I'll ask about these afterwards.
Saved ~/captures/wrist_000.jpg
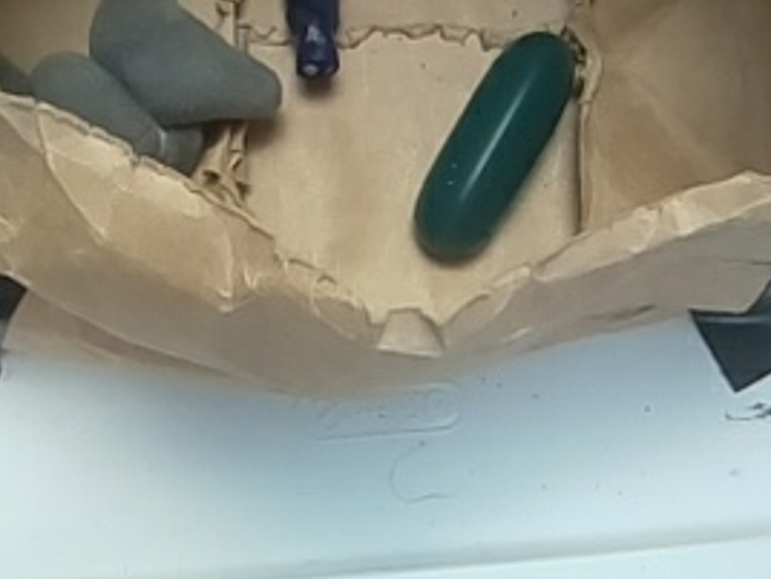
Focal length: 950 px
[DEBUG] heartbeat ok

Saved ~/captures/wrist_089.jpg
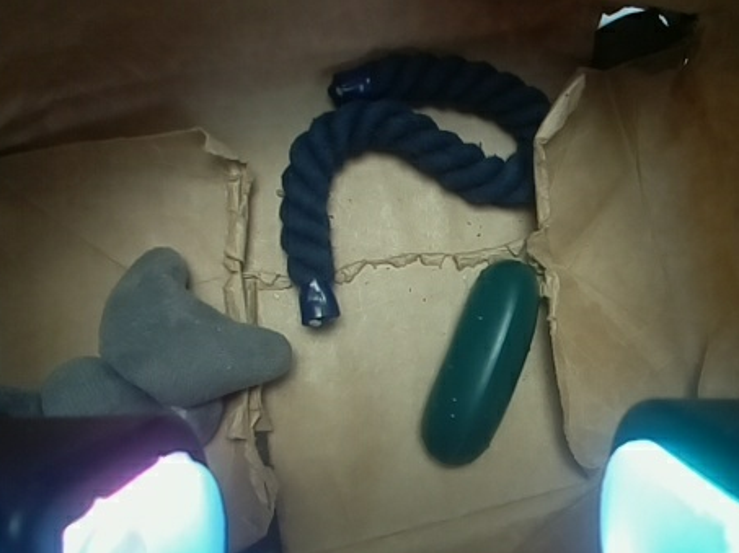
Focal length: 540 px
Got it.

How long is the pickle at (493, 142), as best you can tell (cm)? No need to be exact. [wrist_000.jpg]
About 8 cm

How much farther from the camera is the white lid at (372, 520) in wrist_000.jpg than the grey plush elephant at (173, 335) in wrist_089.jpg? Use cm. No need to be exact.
13 cm

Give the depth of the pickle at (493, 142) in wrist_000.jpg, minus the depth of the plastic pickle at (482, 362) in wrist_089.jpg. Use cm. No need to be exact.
10 cm

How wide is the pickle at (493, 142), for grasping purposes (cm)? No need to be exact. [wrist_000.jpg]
About 3 cm

